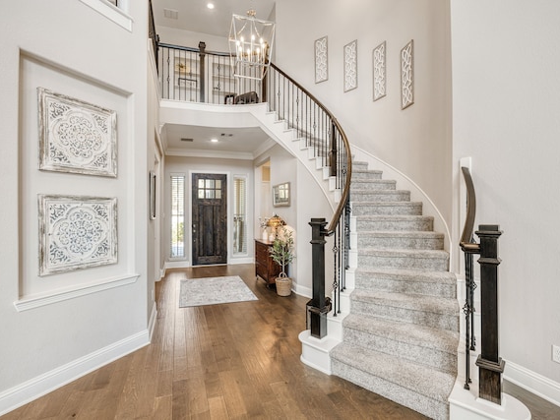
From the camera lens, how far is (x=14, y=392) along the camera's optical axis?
6.65 feet

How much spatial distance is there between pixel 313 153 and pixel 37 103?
3.26 metres

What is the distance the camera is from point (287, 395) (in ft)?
6.95

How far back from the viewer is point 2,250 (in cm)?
198

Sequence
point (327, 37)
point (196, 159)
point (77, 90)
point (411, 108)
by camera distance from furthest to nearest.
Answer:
point (196, 159)
point (327, 37)
point (411, 108)
point (77, 90)

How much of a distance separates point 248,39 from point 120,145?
19.3 feet

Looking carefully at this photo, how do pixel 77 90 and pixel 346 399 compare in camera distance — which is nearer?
pixel 346 399

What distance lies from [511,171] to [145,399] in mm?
3261

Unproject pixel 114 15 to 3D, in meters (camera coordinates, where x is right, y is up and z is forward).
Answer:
(-1.52, 1.80, 2.67)

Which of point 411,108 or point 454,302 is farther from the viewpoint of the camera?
point 411,108

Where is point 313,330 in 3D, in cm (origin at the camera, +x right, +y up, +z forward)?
(31, -109, 263)

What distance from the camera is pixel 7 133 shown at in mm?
2006

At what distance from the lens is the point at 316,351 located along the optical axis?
2.50 metres

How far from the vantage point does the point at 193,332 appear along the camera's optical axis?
10.7 ft

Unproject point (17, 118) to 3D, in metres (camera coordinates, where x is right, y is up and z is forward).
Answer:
(-1.87, 0.65, 2.06)

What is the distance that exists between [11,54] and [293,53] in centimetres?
506

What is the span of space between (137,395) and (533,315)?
9.82 ft

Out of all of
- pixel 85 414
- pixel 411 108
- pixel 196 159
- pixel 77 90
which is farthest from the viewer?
pixel 196 159

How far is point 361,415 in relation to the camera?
1.91 metres

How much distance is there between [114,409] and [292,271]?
11.2 feet

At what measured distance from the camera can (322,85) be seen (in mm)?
5553

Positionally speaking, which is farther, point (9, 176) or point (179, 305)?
point (179, 305)

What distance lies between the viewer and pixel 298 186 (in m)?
4.93
